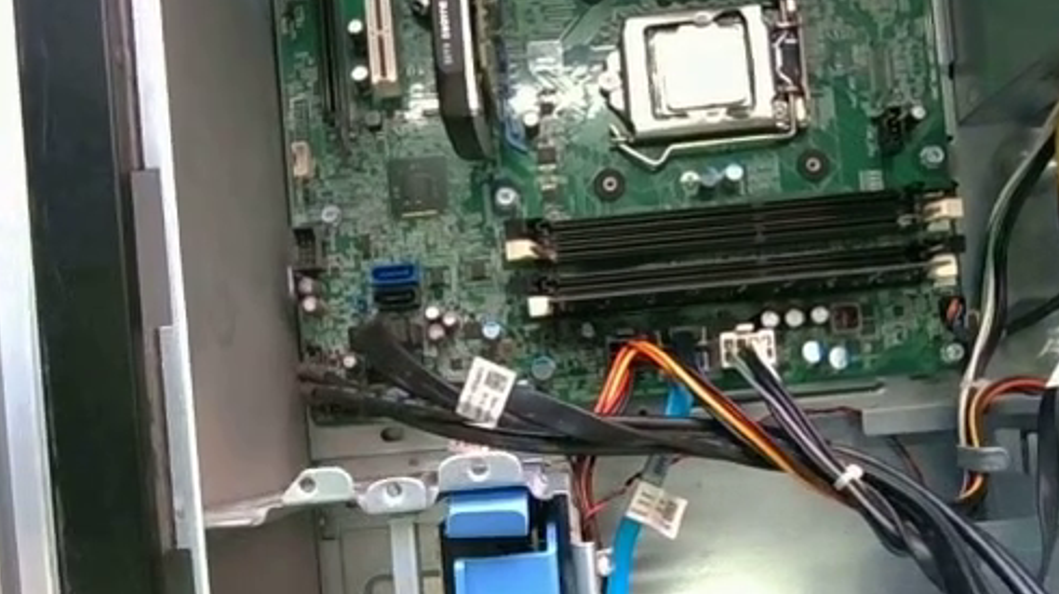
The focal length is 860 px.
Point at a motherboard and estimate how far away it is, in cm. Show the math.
Location: (595, 117)
Edge pixels: (288, 144), (947, 144)
Span in pixels = 947 − 288 = 659 px
Physical span ≈ 24.5 cm
Distance = focal length × physical span ÷ span in pixels = 860 × 24.5 ÷ 659 = 32.0 cm
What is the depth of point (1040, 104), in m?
0.30
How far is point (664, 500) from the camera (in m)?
0.28
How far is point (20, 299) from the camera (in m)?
0.34
